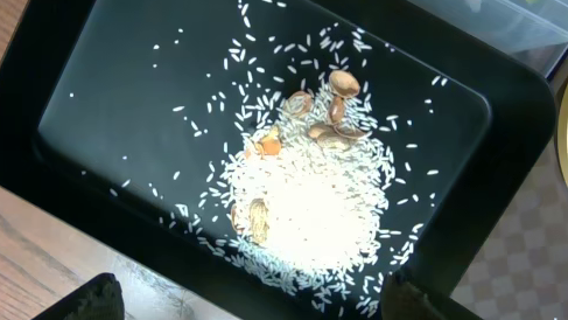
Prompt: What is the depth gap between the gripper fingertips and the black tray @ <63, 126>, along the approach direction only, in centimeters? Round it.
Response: Roughly 16 centimeters.

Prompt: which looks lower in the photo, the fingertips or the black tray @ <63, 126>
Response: In the photo, the fingertips appear lower than the black tray @ <63, 126>.

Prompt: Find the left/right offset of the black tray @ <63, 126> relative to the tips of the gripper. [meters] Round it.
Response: About 0.12 meters left, I think.

